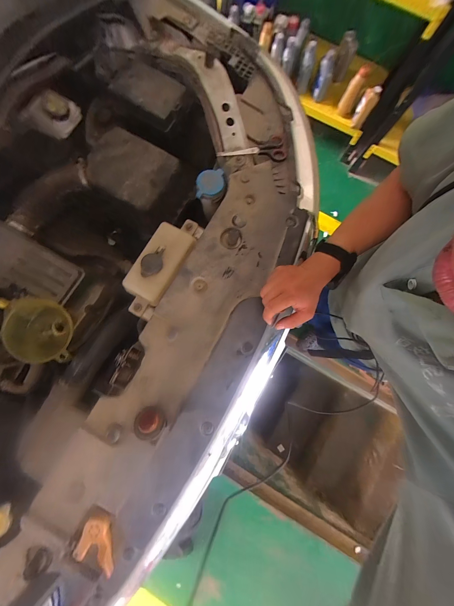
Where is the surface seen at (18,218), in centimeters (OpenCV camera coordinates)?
(-49.6, -20.2, 53.0)

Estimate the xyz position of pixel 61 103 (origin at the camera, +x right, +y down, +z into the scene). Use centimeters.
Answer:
(-36.9, -44.3, 49.4)

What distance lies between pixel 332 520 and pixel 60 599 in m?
1.685

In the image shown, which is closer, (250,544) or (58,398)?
(58,398)

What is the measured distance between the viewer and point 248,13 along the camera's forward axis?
1.245m

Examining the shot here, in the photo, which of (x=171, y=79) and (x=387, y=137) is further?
(x=387, y=137)

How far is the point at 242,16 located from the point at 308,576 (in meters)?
3.150

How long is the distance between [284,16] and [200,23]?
3.541 ft

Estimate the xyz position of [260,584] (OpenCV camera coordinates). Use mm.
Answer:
(182, 1526, 1208)

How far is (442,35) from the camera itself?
1015 millimetres

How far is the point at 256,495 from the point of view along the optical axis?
128.8 centimetres

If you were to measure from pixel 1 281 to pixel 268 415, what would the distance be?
2.054m

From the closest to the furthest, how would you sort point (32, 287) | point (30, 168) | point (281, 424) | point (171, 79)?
point (32, 287)
point (171, 79)
point (30, 168)
point (281, 424)

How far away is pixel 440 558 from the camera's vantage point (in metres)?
0.150

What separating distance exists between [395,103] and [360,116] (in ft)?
0.724

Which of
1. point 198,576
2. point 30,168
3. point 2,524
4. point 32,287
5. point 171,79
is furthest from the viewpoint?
point 198,576

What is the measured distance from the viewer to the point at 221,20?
511 mm

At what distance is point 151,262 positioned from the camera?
1.483 ft

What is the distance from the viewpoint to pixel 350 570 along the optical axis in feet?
3.885

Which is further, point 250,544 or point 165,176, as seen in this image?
point 250,544

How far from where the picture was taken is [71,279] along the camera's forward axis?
20.30 inches

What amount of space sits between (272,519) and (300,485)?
0.382 metres

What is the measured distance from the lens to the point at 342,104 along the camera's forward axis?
1.274 metres
